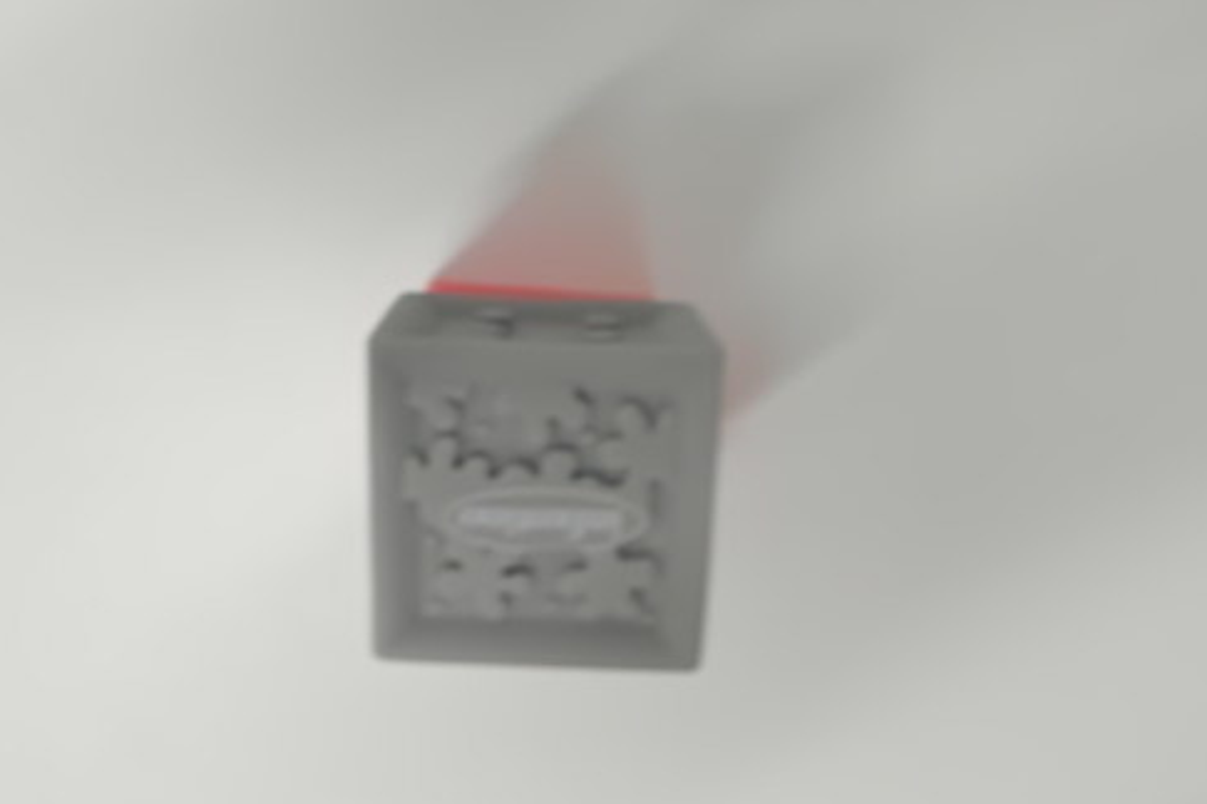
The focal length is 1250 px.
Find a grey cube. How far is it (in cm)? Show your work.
Pixel: (547, 433)
Endpoints: (374, 476), (714, 486)
Span in the image = √((714 − 374)² + (486 − 476)²) = 340 px
True span ≈ 5.4 cm
Depth = focal length × true span / span in the image = 1250 × 5.4 / 340 = 19.9 cm
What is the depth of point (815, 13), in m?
0.274
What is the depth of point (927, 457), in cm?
30.3
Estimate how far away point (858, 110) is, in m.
0.280
